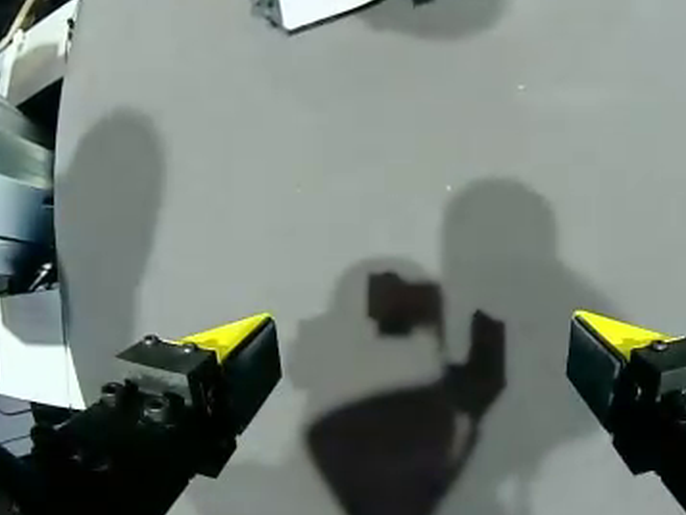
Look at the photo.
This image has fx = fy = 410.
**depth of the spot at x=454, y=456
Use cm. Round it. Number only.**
24

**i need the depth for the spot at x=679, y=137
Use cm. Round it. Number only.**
21

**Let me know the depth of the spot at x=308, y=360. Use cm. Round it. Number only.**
26

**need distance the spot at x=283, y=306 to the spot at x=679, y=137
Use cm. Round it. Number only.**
31

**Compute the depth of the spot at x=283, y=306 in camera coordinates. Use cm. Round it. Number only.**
27

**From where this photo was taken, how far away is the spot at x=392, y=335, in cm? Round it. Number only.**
25

